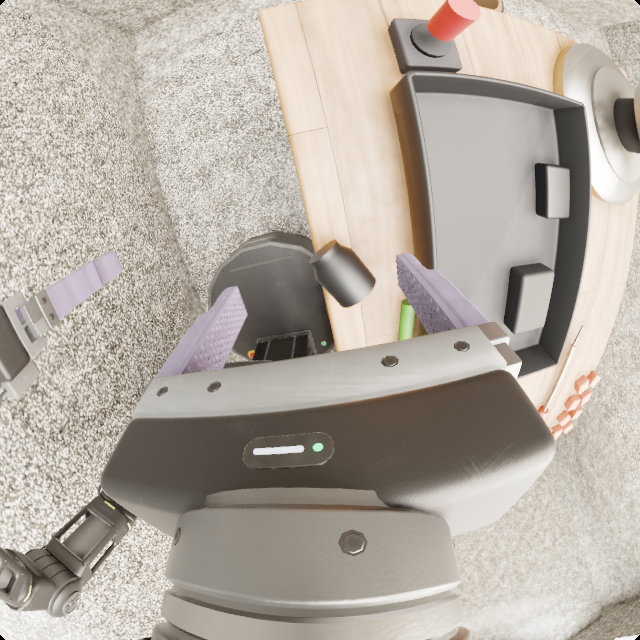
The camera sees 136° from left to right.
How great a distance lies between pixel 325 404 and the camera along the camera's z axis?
62mm

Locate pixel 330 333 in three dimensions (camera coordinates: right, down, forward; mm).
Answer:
(44, 56, 1130)

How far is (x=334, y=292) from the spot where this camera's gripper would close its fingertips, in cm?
20.7

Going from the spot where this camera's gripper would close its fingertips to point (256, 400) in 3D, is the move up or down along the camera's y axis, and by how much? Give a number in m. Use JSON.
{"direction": "down", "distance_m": 0.045}

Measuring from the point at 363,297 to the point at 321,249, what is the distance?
0.317ft

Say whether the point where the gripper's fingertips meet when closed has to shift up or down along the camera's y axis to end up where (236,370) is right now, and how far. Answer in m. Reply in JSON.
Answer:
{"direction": "down", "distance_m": 0.039}

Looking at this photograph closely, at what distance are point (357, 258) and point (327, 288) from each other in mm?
62

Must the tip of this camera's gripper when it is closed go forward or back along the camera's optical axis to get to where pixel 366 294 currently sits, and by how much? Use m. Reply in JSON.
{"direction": "forward", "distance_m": 0.201}

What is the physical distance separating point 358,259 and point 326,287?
0.062 metres

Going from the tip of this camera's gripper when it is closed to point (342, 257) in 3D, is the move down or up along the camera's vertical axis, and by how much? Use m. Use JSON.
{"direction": "up", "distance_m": 0.062}

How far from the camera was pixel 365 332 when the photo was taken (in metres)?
0.498

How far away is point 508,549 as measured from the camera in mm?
1470

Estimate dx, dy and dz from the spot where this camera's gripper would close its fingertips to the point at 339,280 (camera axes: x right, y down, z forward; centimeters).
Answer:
(2.9, -3.1, 18.8)

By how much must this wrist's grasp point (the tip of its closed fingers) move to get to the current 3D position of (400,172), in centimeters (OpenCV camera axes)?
(12.3, -19.9, 17.0)

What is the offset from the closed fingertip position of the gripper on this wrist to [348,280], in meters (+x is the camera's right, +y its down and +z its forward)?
(0.041, -0.031, 0.188)

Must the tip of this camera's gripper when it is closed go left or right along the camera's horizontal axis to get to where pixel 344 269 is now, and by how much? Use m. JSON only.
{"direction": "right", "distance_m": 0.035}

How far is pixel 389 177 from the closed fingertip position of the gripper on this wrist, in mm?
280

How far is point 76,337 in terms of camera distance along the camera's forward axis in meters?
0.541

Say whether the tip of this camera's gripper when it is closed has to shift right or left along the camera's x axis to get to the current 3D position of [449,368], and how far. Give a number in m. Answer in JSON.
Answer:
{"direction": "right", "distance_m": 0.034}

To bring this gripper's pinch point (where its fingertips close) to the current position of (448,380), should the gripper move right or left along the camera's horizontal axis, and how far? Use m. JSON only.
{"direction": "right", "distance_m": 0.032}
